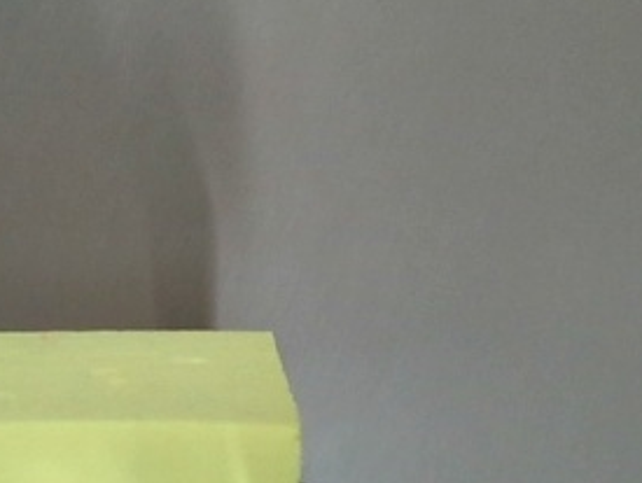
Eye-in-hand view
hey which is further back, point (12, 92) or point (570, 71)
Answer: Point (570, 71) is the more distant one.
Distance of point (510, 31) from the lens?
Answer: Roughly 22.7 centimeters from the viewpoint.
Point (190, 101) — depth?
Answer: Maybe 21.2 centimeters.
Kindly provide the distance between point (510, 31) and point (594, 22).
Answer: I get 2.1 centimeters.
Depth estimate for point (138, 113), please.
Answer: Estimated at 21.0 centimeters.
Say the depth of point (201, 106).
Answer: Approximately 21.3 centimeters.
Tell me the distance between the camera and point (594, 22).
Answer: Looks like 23.2 centimeters.
